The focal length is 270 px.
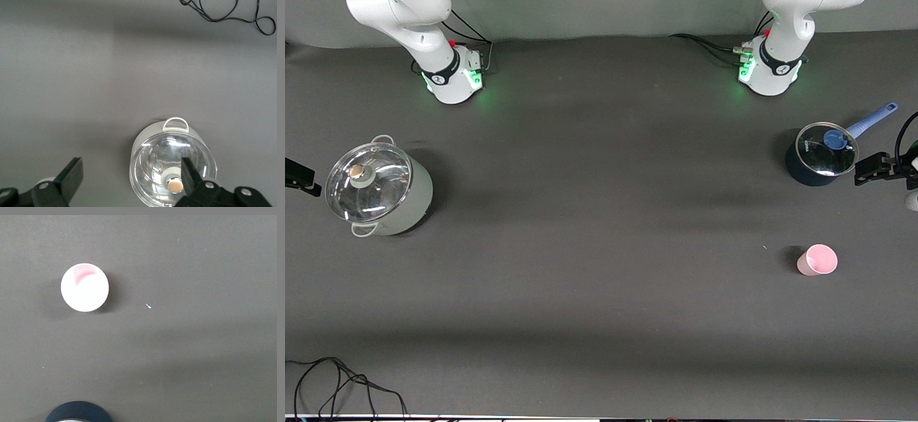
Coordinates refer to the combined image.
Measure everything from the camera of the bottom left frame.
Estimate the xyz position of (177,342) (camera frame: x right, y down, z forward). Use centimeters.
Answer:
(7.6, 4.8, 54.4)

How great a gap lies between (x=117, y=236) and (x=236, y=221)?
8.46 inches

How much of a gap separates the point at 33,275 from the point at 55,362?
176 millimetres

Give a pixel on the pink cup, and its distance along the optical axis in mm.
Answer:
[85,287], 503 mm

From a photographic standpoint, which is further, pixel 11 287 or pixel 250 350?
pixel 250 350

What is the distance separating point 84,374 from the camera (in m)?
0.539

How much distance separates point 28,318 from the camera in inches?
20.08

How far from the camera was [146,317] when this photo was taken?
1.738 ft

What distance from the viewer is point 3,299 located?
0.500 m

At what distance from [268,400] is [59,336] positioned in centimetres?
46.1

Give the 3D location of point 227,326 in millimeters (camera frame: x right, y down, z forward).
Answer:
(174, 16, 546)

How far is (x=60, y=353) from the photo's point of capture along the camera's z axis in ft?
1.730

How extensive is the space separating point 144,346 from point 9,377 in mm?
286

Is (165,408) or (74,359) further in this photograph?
(165,408)

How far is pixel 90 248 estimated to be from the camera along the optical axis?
0.499 m

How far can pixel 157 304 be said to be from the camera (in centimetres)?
52.7

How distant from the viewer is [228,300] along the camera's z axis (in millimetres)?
538
